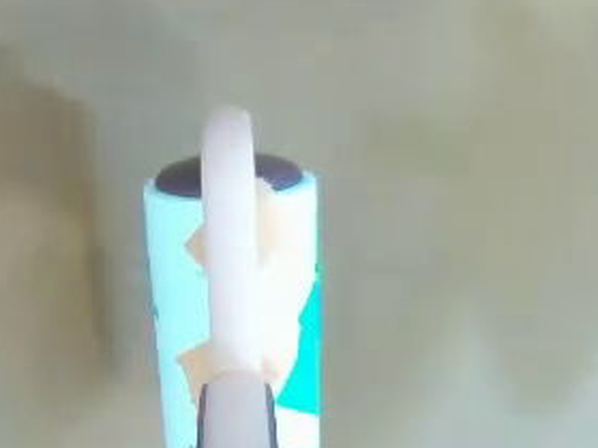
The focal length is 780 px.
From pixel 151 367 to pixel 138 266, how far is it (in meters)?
0.04

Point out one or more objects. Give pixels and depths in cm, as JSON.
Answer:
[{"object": "lint roller", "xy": [230, 284], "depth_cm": 15.9}]

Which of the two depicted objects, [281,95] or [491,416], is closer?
[281,95]

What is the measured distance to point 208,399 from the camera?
14.8 cm

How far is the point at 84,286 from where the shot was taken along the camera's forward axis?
25.8 cm

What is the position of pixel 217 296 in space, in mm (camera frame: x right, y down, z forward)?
(-17, 15, 160)

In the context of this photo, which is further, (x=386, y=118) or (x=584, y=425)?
(x=584, y=425)

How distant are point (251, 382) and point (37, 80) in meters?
0.13

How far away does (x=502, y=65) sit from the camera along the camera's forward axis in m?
0.40

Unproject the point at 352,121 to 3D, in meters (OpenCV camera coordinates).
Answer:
(0.023, -0.044, 0.331)

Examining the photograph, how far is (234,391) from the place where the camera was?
15.0 cm

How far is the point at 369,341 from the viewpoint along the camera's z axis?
0.37 metres

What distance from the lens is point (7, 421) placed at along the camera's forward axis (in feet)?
0.81

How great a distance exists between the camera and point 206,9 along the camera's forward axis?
27.0 cm

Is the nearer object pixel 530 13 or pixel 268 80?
pixel 268 80

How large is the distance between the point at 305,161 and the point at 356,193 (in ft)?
0.12

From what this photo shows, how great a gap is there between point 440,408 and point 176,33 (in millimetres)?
262

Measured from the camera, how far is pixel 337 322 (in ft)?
1.14
